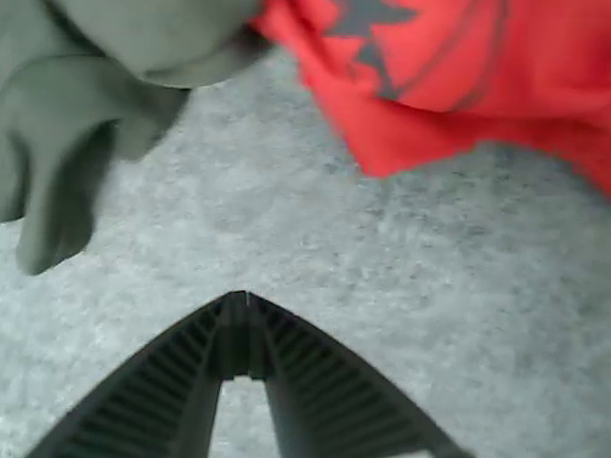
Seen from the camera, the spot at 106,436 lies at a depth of 8.5cm.
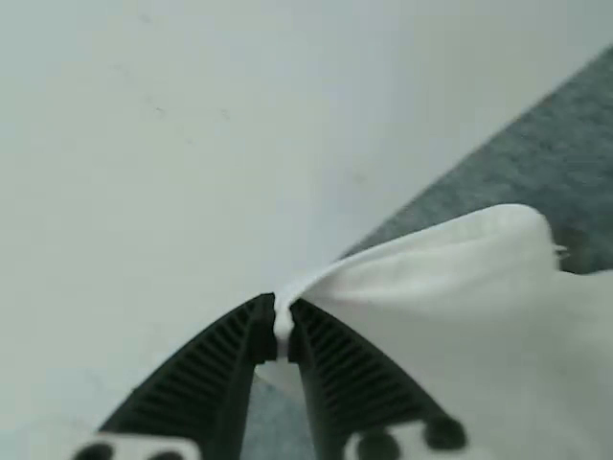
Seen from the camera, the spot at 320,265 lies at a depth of 30.4cm.
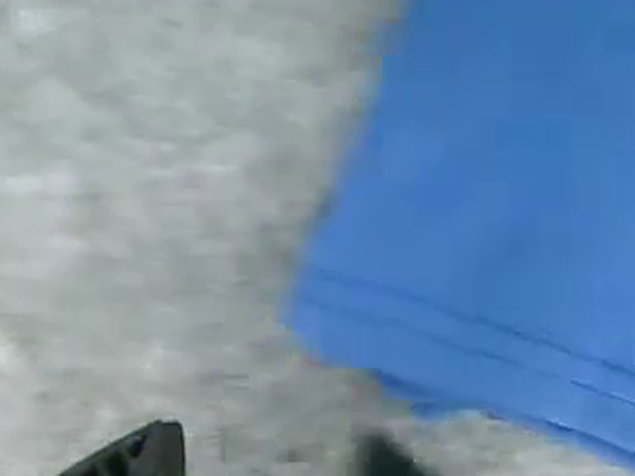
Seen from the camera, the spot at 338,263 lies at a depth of 21.8cm.
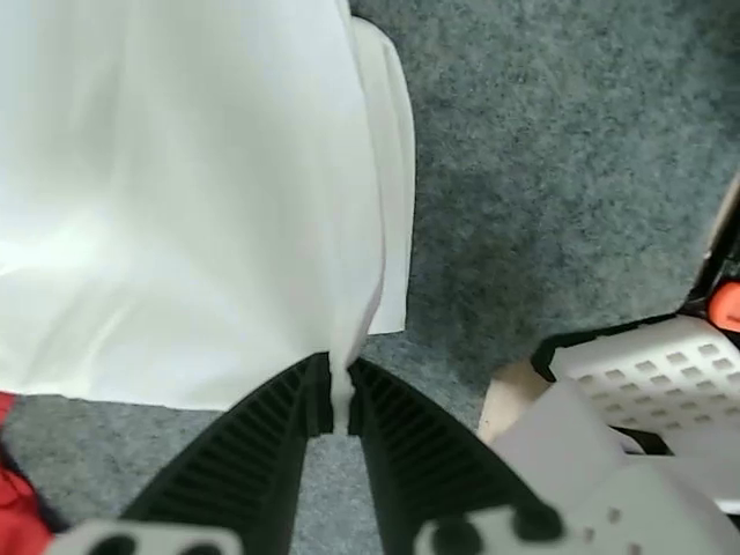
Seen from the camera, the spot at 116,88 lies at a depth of 16.0cm.
